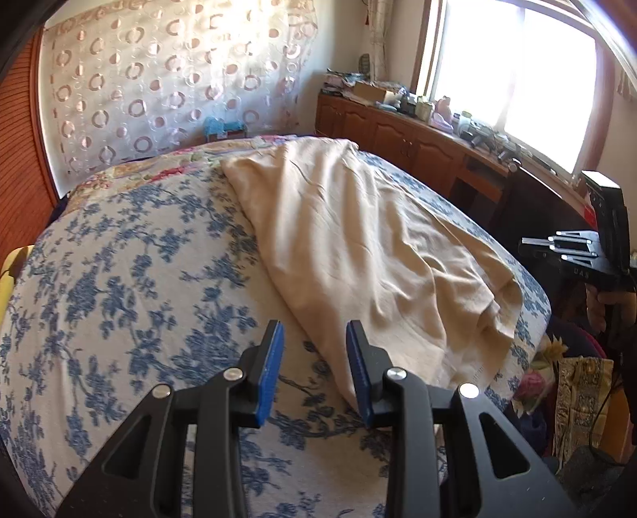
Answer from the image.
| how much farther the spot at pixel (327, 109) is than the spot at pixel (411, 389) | 178.3 cm |
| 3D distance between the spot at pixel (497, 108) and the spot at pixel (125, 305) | 200.8 cm |
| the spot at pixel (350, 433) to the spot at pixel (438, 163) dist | 143.7 cm |
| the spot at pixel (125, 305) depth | 15.9 cm |
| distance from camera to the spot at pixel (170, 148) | 154.7 cm |
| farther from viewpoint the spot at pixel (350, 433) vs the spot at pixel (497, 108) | The spot at pixel (497, 108) |
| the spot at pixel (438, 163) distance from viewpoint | 119.2 cm |
